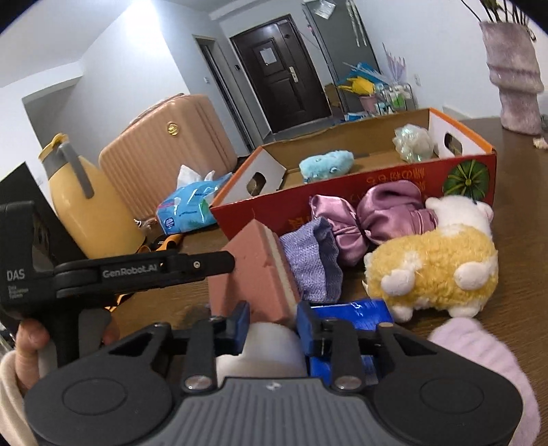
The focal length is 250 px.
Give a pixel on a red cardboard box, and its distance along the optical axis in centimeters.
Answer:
[377, 178], 21.9 centimeters

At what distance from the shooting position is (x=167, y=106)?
0.416 m

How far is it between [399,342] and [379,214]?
13.8 centimetres

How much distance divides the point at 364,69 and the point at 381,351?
2.601 m

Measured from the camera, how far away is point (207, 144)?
48.4 cm

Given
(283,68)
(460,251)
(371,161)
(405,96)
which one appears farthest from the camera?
(283,68)

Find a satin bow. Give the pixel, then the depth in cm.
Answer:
(377, 212), 19.6 cm

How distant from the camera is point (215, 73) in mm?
2967

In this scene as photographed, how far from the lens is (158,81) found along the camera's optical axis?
214.3 centimetres

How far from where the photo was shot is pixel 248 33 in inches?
129.47

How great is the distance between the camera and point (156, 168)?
501 millimetres

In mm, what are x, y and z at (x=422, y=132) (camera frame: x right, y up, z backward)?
(220, 172, -307)

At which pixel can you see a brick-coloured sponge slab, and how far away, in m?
(250, 267), 0.182 m

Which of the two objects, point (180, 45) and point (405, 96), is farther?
point (180, 45)

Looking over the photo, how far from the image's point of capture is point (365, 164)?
0.392m

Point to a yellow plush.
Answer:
[435,260]

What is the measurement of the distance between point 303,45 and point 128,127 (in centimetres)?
430.8

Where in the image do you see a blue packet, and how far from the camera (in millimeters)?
(349, 308), 162 millimeters

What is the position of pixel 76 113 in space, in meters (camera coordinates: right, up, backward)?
(-2.830, 1.914, -2.402)

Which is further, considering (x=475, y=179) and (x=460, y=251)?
(x=475, y=179)

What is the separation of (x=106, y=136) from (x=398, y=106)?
3.380m

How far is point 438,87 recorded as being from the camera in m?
0.996

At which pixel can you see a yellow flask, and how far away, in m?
(89, 212), 0.397 m
